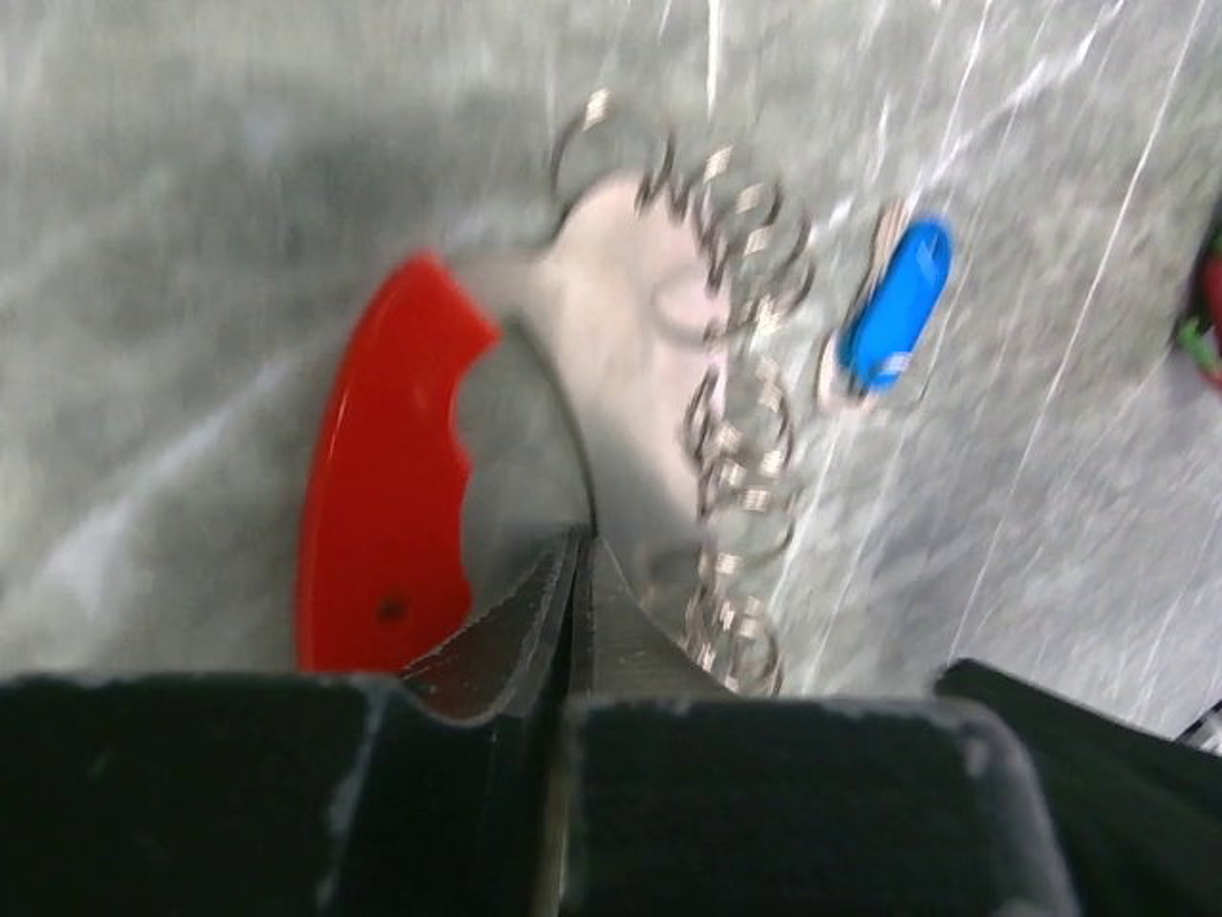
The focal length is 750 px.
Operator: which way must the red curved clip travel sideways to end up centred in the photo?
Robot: right
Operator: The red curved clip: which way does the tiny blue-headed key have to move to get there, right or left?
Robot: left
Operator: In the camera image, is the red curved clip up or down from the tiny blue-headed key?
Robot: down
